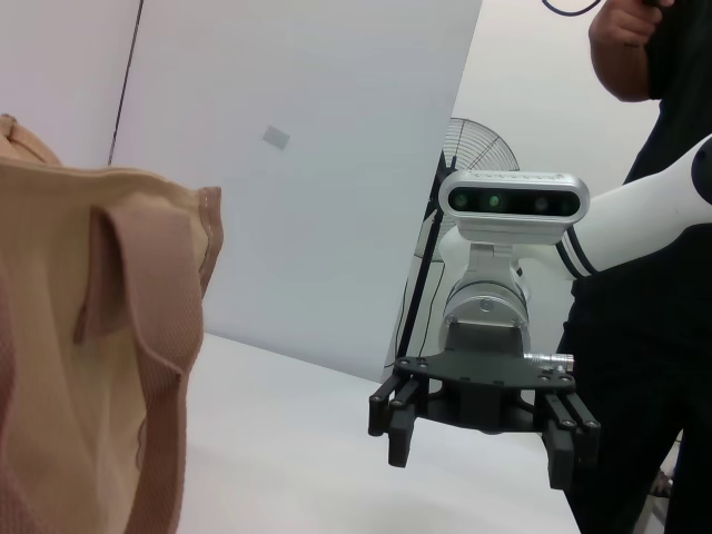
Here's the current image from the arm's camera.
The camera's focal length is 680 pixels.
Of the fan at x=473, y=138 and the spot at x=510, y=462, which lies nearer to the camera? The spot at x=510, y=462.
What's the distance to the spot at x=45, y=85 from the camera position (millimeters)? 732 mm.
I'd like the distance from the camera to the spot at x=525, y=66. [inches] 83.4 in.
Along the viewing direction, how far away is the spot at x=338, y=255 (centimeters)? 92.5 cm.
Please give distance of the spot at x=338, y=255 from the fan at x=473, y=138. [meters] 1.397 m.
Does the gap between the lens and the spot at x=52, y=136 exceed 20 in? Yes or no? Yes.
